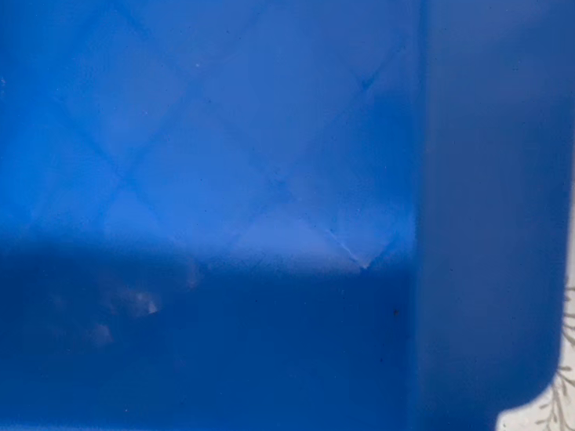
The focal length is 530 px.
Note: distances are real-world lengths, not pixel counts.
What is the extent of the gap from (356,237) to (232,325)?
0.160ft

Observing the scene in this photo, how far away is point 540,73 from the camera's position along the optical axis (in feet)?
0.194

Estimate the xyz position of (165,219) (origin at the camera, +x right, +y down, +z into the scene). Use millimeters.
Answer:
(-36, 1, 178)

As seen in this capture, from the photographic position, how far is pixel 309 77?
6.24 inches

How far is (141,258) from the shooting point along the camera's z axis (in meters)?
0.182

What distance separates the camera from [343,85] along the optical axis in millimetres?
156

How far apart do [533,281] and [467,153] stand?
1.8 centimetres

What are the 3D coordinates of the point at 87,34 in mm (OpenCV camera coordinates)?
(-57, -50, 175)

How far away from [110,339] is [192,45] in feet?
0.303

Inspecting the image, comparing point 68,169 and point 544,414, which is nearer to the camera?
point 544,414

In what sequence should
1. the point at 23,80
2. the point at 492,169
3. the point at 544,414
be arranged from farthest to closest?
the point at 23,80, the point at 544,414, the point at 492,169

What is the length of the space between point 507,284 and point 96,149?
0.483 ft

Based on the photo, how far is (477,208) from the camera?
0.063 metres

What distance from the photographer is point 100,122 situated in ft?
0.586

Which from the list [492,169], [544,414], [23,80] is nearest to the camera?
[492,169]

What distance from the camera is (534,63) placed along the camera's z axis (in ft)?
0.194

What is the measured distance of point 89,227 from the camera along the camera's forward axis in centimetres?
18.5

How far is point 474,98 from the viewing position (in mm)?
61

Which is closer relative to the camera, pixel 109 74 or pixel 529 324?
pixel 529 324

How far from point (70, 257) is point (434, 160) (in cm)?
15.2

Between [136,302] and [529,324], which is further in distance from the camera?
[136,302]

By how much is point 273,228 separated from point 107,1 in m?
0.078

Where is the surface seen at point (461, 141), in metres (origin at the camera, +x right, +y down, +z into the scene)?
(0.021, -0.009, 0.062)
